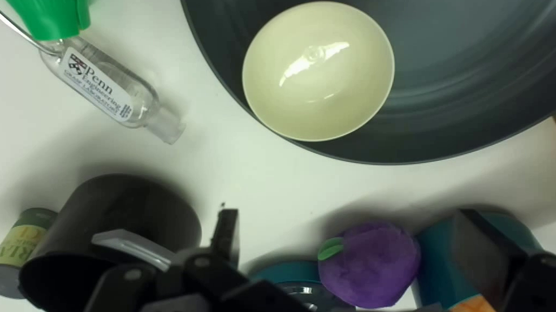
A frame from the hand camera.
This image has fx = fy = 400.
[request] Pixel [549, 237] to the purple toy fruit located at [371, 265], how far?
A: 116 millimetres B: 489 millimetres C: 188 millimetres D: 303 millimetres
[reply] C
[request] Pixel [225, 251] to pixel [181, 177], how far?
A: 424 millimetres B: 603 millimetres C: 209 millimetres D: 298 millimetres
[reply] C
[request] Pixel [192, 15] to pixel [457, 292], how far?
A: 273 millimetres B: 1061 millimetres C: 138 millimetres D: 538 millimetres
[reply] A
